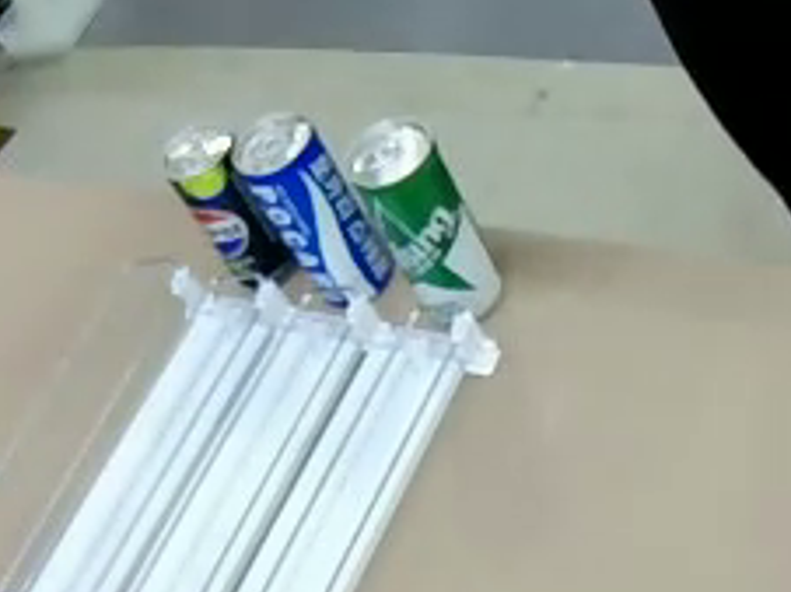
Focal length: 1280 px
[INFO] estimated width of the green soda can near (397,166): 1.9 inches
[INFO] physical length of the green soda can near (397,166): 4.9 inches
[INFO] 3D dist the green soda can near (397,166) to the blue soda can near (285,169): 3.2 inches
